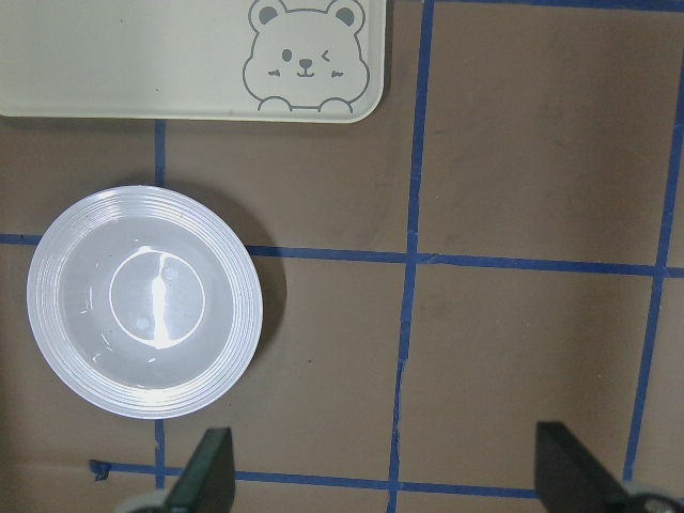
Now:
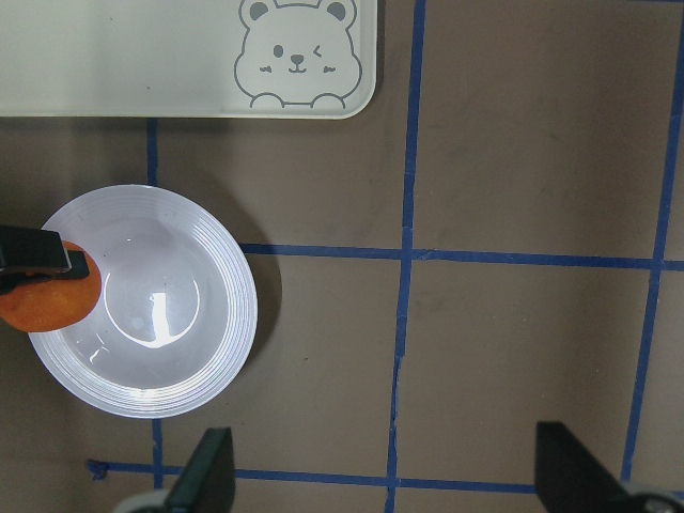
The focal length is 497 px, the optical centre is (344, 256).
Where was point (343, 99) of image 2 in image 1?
[351, 104]
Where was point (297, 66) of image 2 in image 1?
[305, 71]
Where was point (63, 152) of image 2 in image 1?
[71, 152]
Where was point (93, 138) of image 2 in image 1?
[101, 139]
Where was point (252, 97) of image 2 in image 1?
[260, 100]
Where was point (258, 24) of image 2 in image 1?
[267, 28]
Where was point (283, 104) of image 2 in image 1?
[291, 107]
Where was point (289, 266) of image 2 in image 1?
[294, 269]
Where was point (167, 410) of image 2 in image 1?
[169, 411]
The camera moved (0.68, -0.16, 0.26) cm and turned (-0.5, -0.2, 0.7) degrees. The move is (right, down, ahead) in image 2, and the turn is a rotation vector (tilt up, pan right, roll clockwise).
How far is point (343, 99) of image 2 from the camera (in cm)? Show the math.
Same point in image 1: (351, 104)
Lens distortion: small
Corrected for the turn = (351, 104) rotated by (0.5, 0.2, -0.7) degrees = (351, 99)
Disparity in x = 351 - 343 = 8 px, too small to triangulate
Depth by eye ≈ 45.5 cm
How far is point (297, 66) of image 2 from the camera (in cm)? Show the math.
Same point in image 1: (305, 71)
Lens distortion: small
Corrected for the turn = (305, 71) rotated by (0.5, 0.2, -0.7) degrees = (304, 67)
Disparity in x = 304 - 297 = 7 px, too small to triangulate
Depth by eye ≈ 45.1 cm
